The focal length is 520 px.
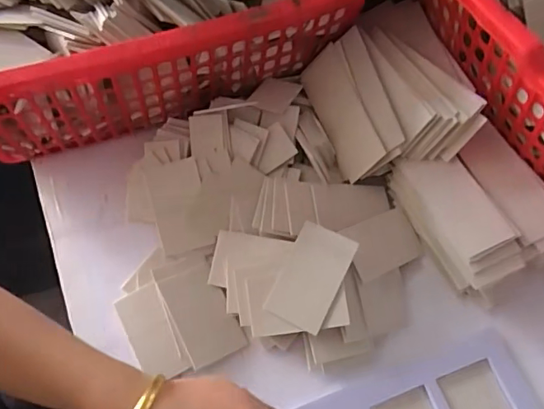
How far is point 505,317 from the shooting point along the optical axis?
0.488 meters

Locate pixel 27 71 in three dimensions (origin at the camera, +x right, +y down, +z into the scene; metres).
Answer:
(-0.191, -0.104, 0.404)

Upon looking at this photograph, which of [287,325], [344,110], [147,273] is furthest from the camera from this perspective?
[344,110]

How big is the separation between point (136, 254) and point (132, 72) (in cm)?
17.8

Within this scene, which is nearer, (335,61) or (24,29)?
(24,29)

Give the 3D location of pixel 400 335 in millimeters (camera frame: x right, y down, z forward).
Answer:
(119, 120, 477)

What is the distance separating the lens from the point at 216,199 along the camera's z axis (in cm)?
50.9

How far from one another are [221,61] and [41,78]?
16.5cm

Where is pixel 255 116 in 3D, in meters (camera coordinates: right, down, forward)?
(-0.017, -0.090, 0.532)

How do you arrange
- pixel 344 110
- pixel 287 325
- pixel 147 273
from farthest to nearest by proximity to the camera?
pixel 344 110 > pixel 147 273 > pixel 287 325

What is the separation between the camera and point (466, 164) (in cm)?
50.5

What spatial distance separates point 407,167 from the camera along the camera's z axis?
1.623 ft

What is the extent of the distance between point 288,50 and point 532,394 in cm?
39.9

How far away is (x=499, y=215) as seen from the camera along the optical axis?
0.479m

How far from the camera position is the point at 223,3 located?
0.489m

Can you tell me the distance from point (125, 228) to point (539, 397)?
1.393 feet

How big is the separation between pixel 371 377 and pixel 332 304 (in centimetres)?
7.6

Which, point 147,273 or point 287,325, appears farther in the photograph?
point 147,273

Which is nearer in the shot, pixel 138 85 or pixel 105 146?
pixel 138 85

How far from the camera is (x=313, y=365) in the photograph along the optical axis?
46.2cm

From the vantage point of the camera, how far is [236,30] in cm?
45.1

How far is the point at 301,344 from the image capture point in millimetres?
472

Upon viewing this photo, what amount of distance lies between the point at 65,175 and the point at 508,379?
485mm
